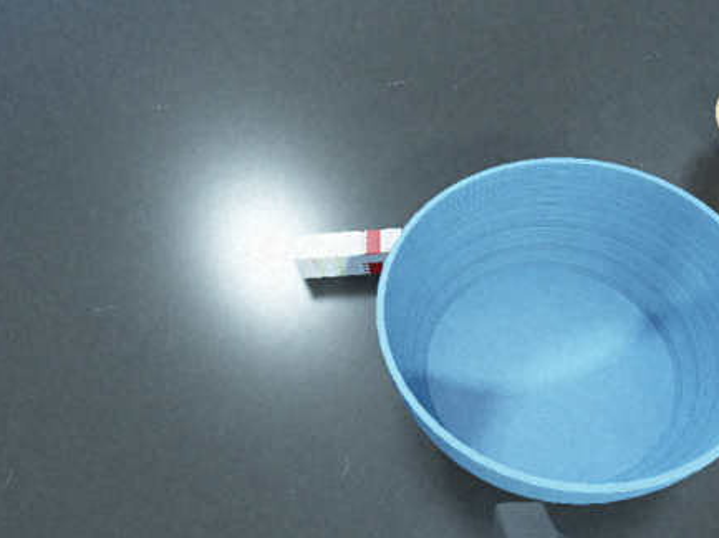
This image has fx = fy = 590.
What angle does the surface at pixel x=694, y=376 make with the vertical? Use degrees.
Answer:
21 deg
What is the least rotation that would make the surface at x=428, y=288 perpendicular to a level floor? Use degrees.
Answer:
18 deg
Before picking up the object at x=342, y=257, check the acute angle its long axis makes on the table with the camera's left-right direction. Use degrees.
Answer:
1 deg
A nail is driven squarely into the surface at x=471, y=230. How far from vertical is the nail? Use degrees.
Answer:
77 deg
